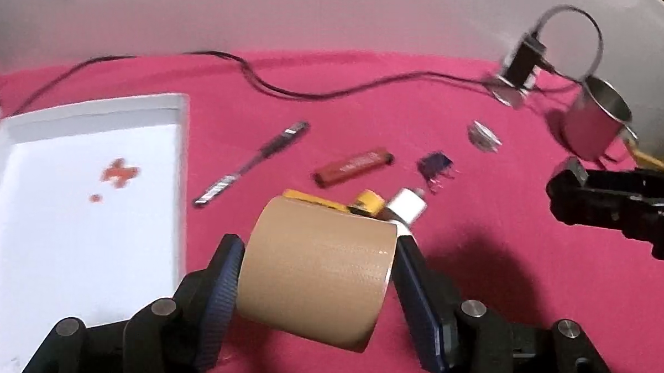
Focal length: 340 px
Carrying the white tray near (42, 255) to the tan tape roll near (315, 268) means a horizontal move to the right in the frame.
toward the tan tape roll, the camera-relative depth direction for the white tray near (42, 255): closer
